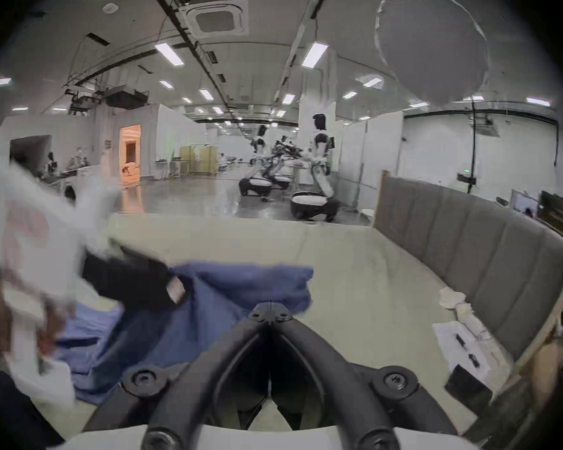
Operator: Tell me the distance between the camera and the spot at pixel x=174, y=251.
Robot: 60cm
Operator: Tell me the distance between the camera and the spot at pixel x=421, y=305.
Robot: 42cm
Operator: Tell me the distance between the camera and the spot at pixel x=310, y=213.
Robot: 249cm
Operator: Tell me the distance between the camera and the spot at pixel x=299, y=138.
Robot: 540cm
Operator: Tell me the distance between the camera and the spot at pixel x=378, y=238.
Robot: 91cm
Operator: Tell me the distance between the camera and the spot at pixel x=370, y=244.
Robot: 84cm
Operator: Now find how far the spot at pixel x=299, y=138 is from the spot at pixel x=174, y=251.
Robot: 567cm
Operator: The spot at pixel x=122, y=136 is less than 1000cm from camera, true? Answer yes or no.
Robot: Yes
